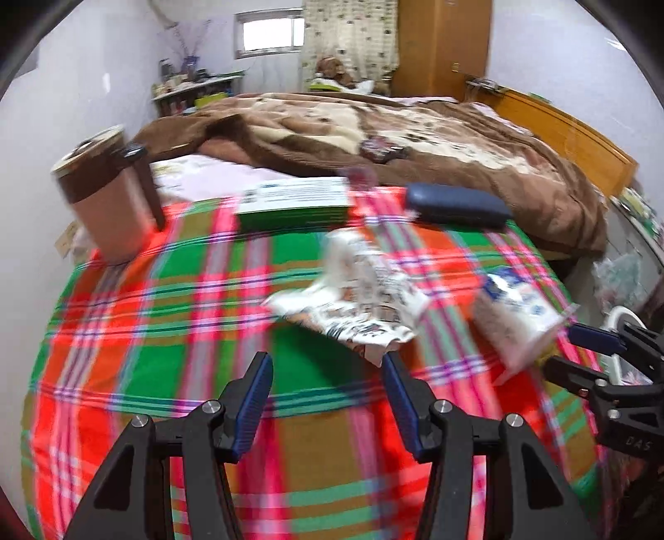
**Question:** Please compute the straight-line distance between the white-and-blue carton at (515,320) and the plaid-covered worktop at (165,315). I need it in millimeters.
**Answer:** distance from the white-and-blue carton at (515,320) to the plaid-covered worktop at (165,315) is roughly 244 millimeters

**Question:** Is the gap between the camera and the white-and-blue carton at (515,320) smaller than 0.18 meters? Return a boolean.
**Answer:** True

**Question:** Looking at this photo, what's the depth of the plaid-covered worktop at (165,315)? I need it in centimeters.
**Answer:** The distance from the camera to the plaid-covered worktop at (165,315) is 16.6 centimeters.

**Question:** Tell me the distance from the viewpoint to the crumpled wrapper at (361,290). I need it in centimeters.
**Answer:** Along the camera's viewing axis, the crumpled wrapper at (361,290) is 14.9 centimeters out.

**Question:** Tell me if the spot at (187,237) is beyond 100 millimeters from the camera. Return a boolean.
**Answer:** True

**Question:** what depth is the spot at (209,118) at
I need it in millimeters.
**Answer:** Looking through the camera, the spot at (209,118) is about 549 millimeters away.

